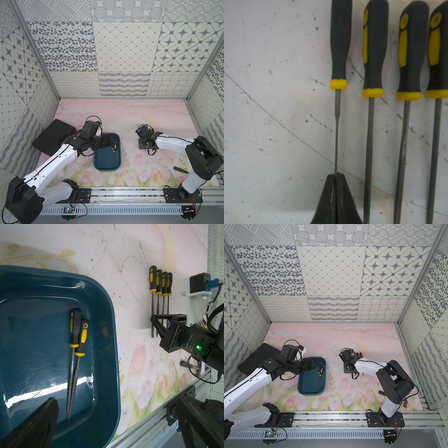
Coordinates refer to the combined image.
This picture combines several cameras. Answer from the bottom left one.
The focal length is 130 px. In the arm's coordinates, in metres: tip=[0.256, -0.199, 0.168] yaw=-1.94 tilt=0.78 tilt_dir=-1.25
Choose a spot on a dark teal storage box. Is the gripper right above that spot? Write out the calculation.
Dark teal storage box: pixel (18, 340)
Spot straight below the gripper: (64, 364)
Error right in the image ≈ -0.062 m
Error up in the image ≈ 0.041 m
Image right, in the arm's axes = (cos(yaw), sin(yaw)) = (cos(-1.94), sin(-1.94)) = (-0.361, -0.933)
Image up, in the arm's axes = (-sin(yaw), cos(yaw)) = (0.933, -0.361)
Move = error right · image right + error up · image up = -0.062 · (-0.361, -0.933) + 0.041 · (0.933, -0.361) = (0.061, 0.043) m
Target = tip + move = (0.256, -0.199) + (0.061, 0.043) = (0.317, -0.156) m
Length of the move = √(0.061² + 0.043²) = 0.075 m
Lined up (within 0.02 m)? 0.075 ≥ 0.02, so no
